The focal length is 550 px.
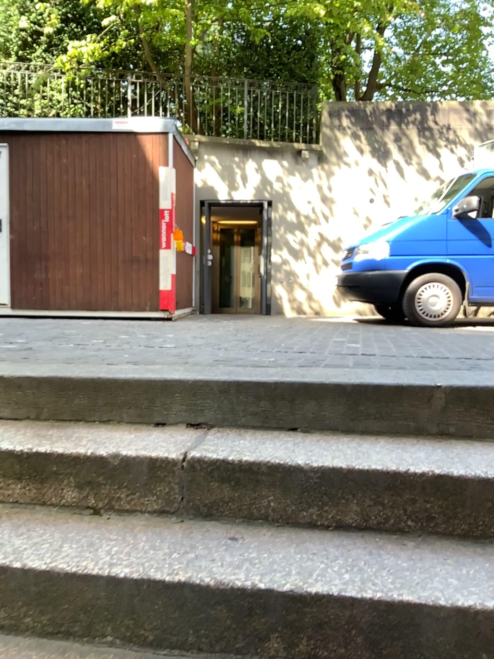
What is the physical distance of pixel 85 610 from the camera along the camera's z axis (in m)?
1.21

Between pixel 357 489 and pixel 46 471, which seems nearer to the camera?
pixel 357 489

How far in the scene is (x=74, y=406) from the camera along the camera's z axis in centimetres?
183

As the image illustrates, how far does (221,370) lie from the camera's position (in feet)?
6.40

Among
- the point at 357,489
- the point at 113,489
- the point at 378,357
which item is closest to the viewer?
the point at 357,489

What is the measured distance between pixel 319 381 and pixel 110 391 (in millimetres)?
683

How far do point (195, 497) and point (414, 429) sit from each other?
2.20 ft

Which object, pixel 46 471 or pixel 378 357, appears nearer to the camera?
pixel 46 471

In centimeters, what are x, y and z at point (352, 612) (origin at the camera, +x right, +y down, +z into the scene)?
(21, 57, 111)

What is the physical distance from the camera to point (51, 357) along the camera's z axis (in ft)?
7.50

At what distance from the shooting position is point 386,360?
82.7 inches

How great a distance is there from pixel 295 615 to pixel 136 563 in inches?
14.5

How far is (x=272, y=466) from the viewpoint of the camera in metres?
1.42

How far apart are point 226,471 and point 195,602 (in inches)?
13.8

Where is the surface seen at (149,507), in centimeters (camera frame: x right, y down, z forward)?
(-27, 49, 150)

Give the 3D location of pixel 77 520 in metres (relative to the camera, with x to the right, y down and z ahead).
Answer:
(-0.45, 0.51, 1.46)

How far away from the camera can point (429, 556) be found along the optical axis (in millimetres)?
1255

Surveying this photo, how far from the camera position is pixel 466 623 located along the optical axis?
107 centimetres

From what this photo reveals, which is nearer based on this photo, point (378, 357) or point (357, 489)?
point (357, 489)

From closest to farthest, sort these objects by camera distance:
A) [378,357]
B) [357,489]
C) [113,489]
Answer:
[357,489] < [113,489] < [378,357]

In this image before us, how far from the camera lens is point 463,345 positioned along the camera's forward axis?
2.41 metres

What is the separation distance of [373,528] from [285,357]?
38.0 inches

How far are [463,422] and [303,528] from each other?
578 millimetres
